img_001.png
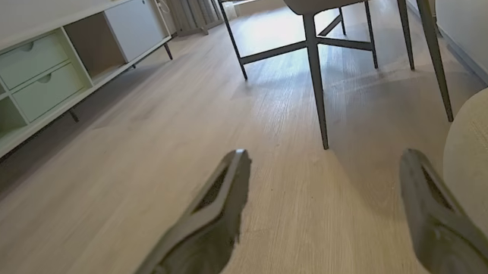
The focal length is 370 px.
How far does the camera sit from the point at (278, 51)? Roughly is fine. 1.8 m
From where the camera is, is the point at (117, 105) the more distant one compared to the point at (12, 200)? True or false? true
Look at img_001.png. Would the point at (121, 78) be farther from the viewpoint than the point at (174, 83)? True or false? true
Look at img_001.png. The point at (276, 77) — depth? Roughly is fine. 1.8 m
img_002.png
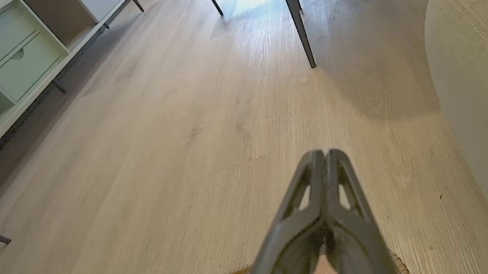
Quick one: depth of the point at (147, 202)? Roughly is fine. 1.0 m
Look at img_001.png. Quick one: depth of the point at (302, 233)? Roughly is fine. 0.8 m
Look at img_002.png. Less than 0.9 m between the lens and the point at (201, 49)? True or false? false
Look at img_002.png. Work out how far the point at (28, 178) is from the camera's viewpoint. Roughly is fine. 1.6 m
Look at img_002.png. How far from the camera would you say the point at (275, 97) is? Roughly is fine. 1.1 m
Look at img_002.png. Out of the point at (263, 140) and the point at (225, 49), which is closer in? the point at (263, 140)
